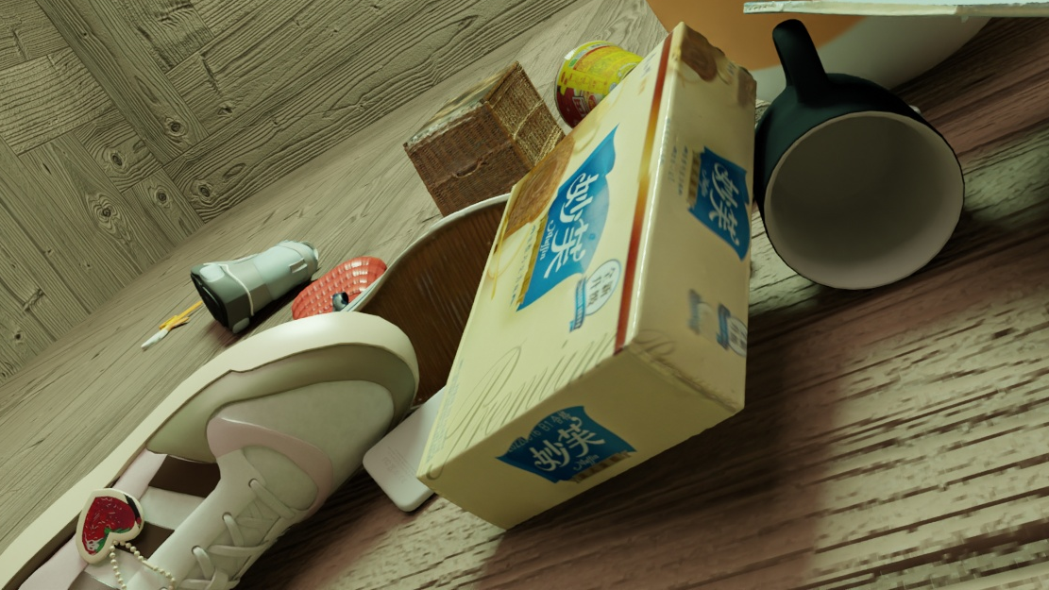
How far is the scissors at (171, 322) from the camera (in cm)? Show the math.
Edge pixels: (140, 346), (203, 303)
Physical size parallel to the image plane ≈ 12.8 cm
Size in pixels = √((203 - 140)² + (346 - 303)²) = 76 px
Focal length ≈ 870 px
Distance = focal length · physical size / size in pixels = 870 · 12.8 / 76 = 146.5 cm
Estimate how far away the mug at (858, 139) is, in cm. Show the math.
Edge pixels: (800, 20), (800, 275)
Physical size parallel to the image plane ≈ 12.3 cm
Size in pixels = 275 - 20 = 255 px
Distance = focal length · physical size / size in pixels = 870 · 12.3 / 255 = 42.0 cm
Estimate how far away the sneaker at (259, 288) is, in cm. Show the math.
Edge pixels: (195, 287), (318, 253)
Physical size parallel to the image plane ≈ 17.9 cm
Size in pixels = √((318 - 195)² + (287 - 253)²) = 128 px
Distance = focal length · physical size / size in pixels = 870 · 17.9 / 128 = 121.7 cm
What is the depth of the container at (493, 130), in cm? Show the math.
Edge pixels: (423, 183), (545, 104)
Physical size parallel to the image plane ≈ 16.2 cm
Size in pixels = √((545 - 423)² + (183 - 104)²) = 145 px
Distance = focal length · physical size / size in pixels = 870 · 16.2 / 145 = 97.2 cm
